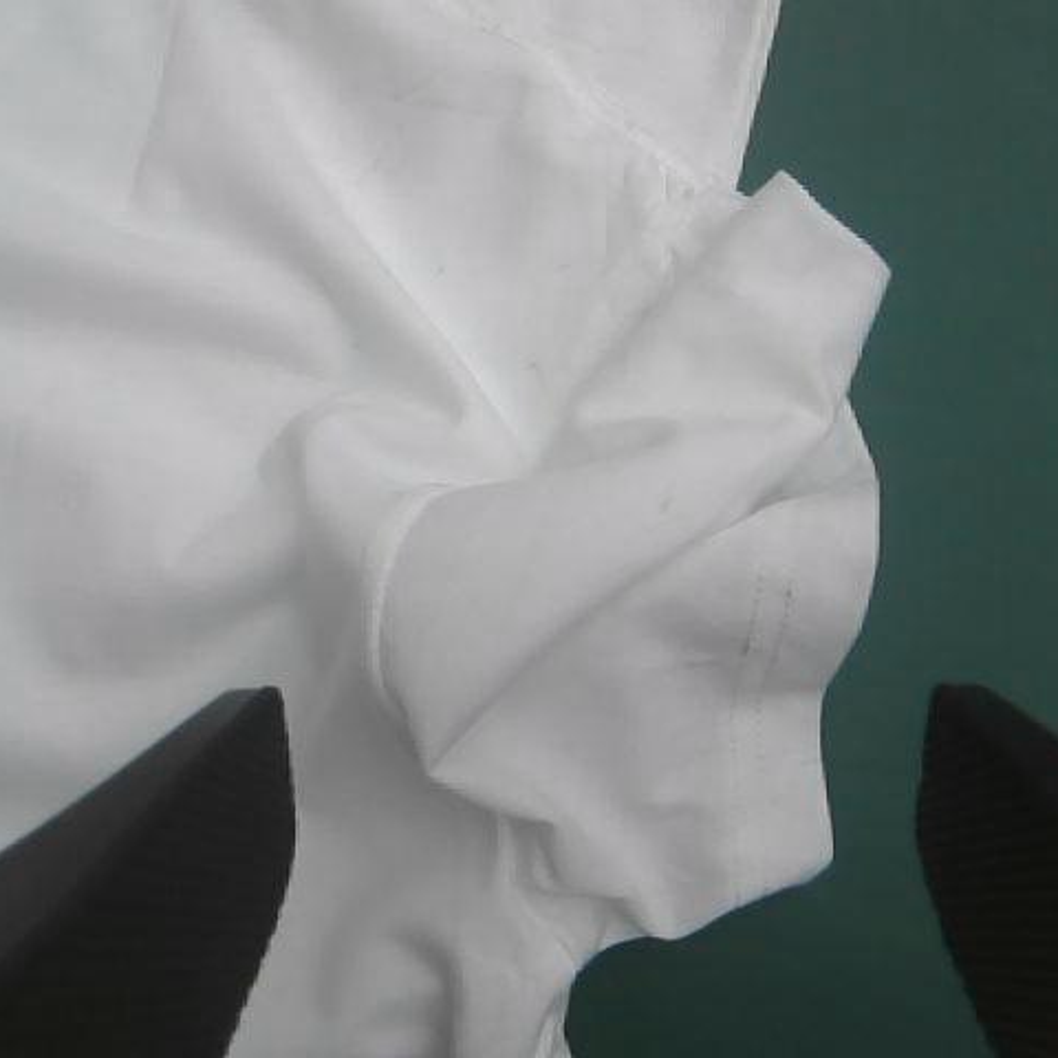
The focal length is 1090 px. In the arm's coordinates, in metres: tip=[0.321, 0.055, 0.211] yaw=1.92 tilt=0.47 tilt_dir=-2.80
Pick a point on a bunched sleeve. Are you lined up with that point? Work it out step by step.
Bunched sleeve: pixel (655, 640)
Spot straight below the gripper: (588, 686)
Error right in the image: about 0.014 m
Error up in the image: about 0.010 m
Image right, in the arm's axes = (cos(yaw), sin(yaw)) = (cos(1.92), sin(1.92)) = (-0.342, 0.940)
Image up, in the arm's axes = (-sin(yaw), cos(yaw)) = (-0.940, -0.342)
Move = error right * image right + error up * image up = 0.014 * (-0.342, 0.940) + 0.010 * (-0.940, -0.342) = (-0.014, 0.010) m
Goal = tip + move = (0.321, 0.055) + (-0.014, 0.010) = (0.307, 0.065) m
Distance to move = sqrt((-0.014)^2 + 0.010^2) = 0.017 m
Lined up (within 0.02 m)? 0.017 < 0.02, so yes
